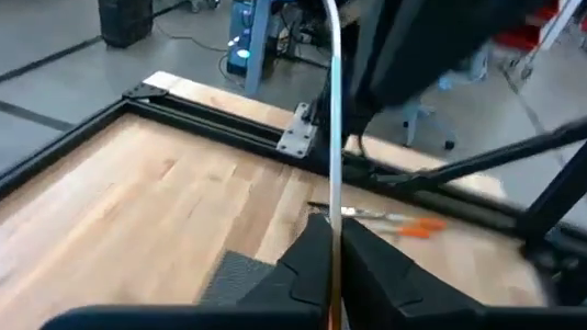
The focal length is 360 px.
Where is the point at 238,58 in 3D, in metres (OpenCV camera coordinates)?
(-0.389, -0.757, 2.551)

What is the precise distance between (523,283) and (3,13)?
12.428 ft

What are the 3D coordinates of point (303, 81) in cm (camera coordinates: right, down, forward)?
(8.0, -66.3, 284.8)

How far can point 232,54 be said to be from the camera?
254.4 cm

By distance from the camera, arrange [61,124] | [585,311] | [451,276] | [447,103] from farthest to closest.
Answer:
[447,103], [61,124], [451,276], [585,311]

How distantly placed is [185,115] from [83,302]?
38.5 centimetres

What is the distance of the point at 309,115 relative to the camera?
2.412ft

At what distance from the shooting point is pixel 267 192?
0.572 m

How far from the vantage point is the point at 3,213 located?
43.6 cm

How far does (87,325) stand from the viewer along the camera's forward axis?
0.033 m

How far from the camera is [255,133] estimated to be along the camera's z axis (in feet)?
2.241

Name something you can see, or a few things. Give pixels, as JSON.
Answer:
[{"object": "thin utensil", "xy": [336, 126]}]

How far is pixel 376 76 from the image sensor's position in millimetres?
114

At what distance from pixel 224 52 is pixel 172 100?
2.633 m

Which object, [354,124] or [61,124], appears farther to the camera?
[61,124]

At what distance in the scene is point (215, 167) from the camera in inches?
23.46

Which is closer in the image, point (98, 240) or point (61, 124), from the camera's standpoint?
point (98, 240)

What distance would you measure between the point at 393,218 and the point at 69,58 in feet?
8.842
